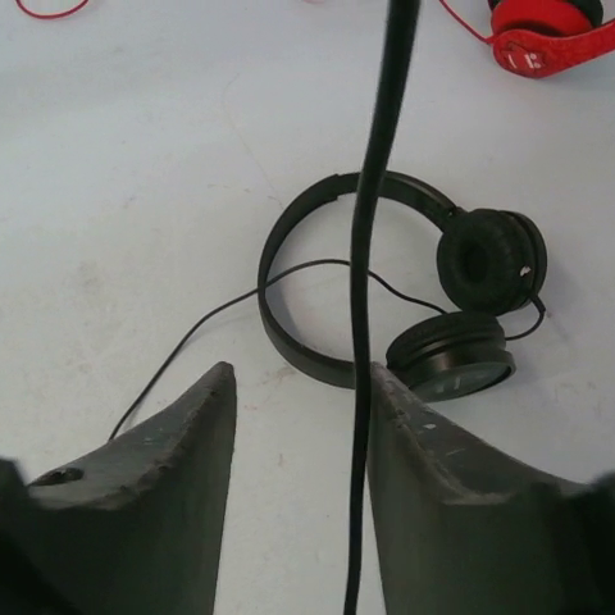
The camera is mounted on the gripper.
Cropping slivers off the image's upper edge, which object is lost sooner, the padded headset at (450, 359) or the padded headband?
the padded headband
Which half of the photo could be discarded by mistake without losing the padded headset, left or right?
left
